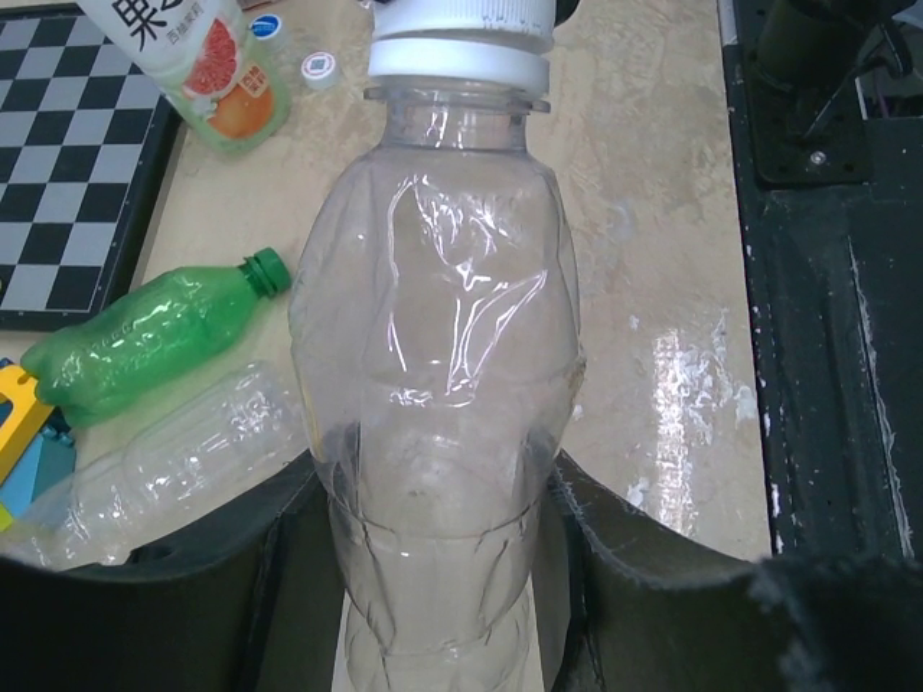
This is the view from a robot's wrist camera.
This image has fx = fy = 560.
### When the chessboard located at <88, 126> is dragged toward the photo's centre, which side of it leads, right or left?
right

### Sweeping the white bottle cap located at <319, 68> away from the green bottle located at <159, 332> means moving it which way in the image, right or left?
right

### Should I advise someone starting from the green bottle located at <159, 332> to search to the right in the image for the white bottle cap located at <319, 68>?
yes

